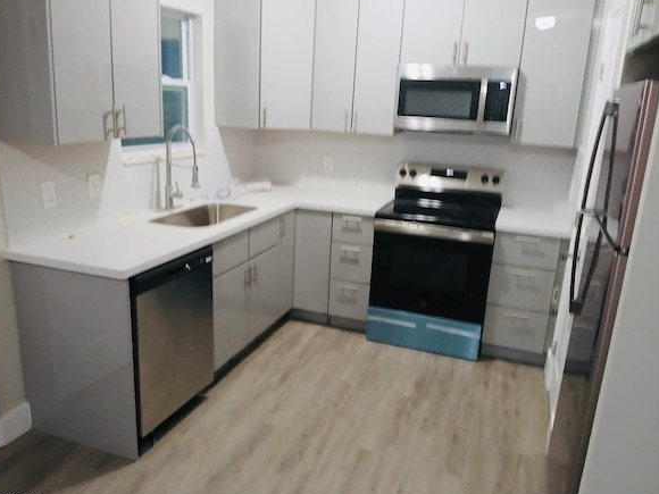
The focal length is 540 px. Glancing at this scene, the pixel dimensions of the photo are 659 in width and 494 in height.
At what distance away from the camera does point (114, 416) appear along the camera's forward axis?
2.33m

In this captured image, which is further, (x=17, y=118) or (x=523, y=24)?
(x=523, y=24)

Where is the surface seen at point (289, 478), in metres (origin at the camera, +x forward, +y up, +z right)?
(2.29, -1.00, -0.17)

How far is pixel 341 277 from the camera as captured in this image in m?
3.74

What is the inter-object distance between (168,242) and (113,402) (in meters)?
0.76

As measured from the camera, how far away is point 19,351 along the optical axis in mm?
2424

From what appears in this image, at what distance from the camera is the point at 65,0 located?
210cm

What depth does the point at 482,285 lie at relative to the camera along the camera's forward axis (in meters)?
3.37

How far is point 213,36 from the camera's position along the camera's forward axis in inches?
144

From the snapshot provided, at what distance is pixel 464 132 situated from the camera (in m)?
3.47

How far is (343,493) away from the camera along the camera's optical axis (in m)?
2.22

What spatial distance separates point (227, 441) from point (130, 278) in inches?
36.2

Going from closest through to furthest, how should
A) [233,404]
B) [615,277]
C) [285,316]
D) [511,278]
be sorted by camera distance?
[615,277], [233,404], [511,278], [285,316]

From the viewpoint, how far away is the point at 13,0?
204 centimetres

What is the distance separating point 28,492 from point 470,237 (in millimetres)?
2605

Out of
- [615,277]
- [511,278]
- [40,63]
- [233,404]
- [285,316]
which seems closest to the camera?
[615,277]

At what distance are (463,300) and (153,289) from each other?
1.97 m

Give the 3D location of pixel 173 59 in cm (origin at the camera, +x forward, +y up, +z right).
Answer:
(353, 123, -103)

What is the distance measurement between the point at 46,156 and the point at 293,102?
184 centimetres

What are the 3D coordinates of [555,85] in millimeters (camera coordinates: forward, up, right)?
(3299, 974, 1361)

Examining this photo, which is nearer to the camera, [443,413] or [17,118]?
[17,118]

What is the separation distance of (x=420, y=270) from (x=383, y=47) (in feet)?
4.89

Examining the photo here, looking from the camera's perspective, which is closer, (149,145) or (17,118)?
(17,118)
